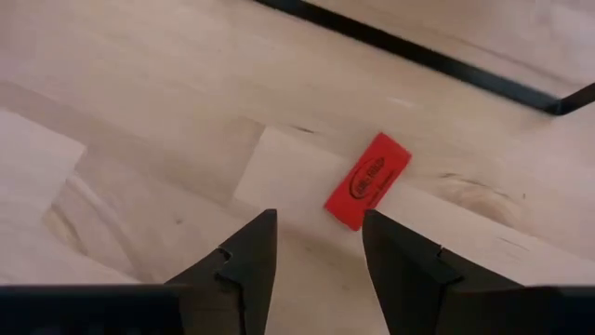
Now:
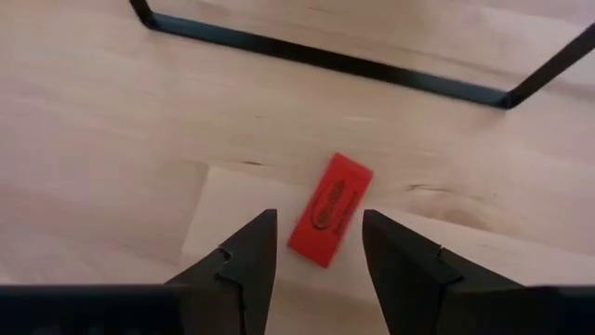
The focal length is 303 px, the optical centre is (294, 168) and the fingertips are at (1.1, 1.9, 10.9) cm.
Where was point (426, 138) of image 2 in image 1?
[467, 131]
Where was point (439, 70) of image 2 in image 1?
[488, 65]
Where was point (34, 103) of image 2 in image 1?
[118, 46]
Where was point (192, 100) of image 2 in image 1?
[255, 64]
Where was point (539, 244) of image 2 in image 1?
[555, 246]
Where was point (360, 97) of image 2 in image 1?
[409, 82]
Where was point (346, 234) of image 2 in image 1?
[378, 206]
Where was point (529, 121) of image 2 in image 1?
[574, 131]
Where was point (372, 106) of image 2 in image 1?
[419, 93]
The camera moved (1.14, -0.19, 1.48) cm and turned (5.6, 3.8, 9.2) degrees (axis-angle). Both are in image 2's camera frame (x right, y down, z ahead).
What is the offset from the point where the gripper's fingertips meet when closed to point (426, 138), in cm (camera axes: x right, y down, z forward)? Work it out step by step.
Match in image 1: (467, 131)
Lens distortion: small
Corrected for the turn = (467, 131) rotated by (-5.6, -3.8, -9.2) degrees = (434, 137)
Parallax in x = 434 - 426 = 8 px, too small to triangulate
Estimated depth: about 14.8 cm
Right of the camera = (x - centre x) * depth / focal length = (426 - 294) * 14.8 / 303 = 6.4 cm
Down from the camera = (y - centre y) * depth / focal length = (138 - 168) * 14.8 / 303 = -1.5 cm
Offset = (right, down, depth) - fingertips = (6.4, -1.5, 14.8) - (1.1, 1.9, 10.9) = (5.3, -3.4, 3.9) cm
Between the fingers? no
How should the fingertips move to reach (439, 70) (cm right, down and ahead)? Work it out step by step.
Match in image 1: (488, 65)
Lens distortion: small
Corrected for the turn = (488, 65) rotated by (-5.6, -3.8, -9.2) degrees = (440, 74)
Parallax in y = 74 - 70 = 4 px, too small to triangulate
Estimated depth: about 16.4 cm
Right of the camera = (x - centre x) * depth / focal length = (439 - 294) * 16.4 / 303 = 7.8 cm
Down from the camera = (y - centre y) * depth / focal length = (70 - 168) * 16.4 / 303 = -5.3 cm
Offset = (right, down, depth) - fingertips = (7.8, -5.3, 16.4) - (1.1, 1.9, 10.9) = (6.7, -7.2, 5.5) cm
Between the fingers? no
